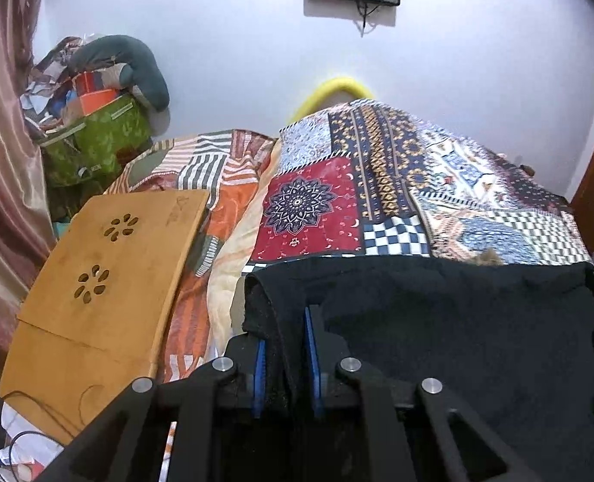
Input: Would the spot at (150,343) be farther from the viewpoint than the spot at (385,65)?
[A] Yes
[B] No
Output: [B]
Input: The spot at (311,201) closer than 30 centimetres to the lens?
[A] No
[B] Yes
Output: [A]
Input: depth of the spot at (170,186)
[A] 56 centimetres
[B] 33 centimetres
[C] 94 centimetres
Output: [A]
Input: distance from camera to the spot at (115,80)?
[A] 173 centimetres
[B] 83 centimetres
[C] 120 centimetres
[D] 250 centimetres
Output: [B]
Input: Looking at this photo, is the spot at (486,92) or the spot at (144,244) farther from where the picture was taken?
[A] the spot at (486,92)
[B] the spot at (144,244)
Output: [A]
Input: Kindly provide the distance between the spot at (311,201) and the spot at (170,186).
[A] 18 centimetres
[B] 35 centimetres
Output: [B]
Input: How far is it from the spot at (115,80) over to the spot at (144,244)?
[A] 103 centimetres
[B] 50 centimetres
Output: [A]
